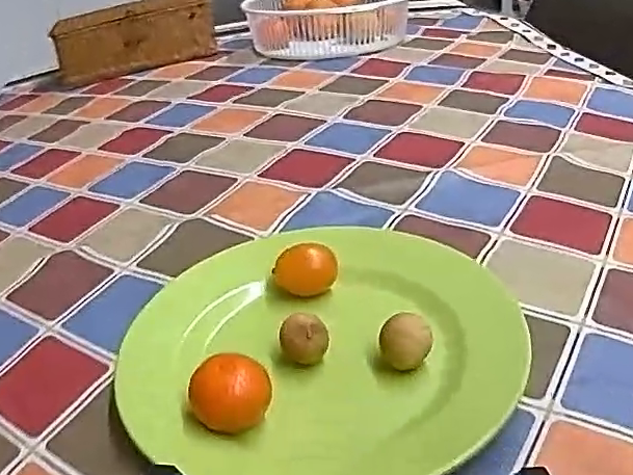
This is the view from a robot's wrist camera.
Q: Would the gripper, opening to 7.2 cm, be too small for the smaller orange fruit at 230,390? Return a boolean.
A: False
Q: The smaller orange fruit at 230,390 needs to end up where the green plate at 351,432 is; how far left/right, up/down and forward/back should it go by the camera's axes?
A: Right 5.6 cm, then down 2.1 cm, then forward 1.2 cm
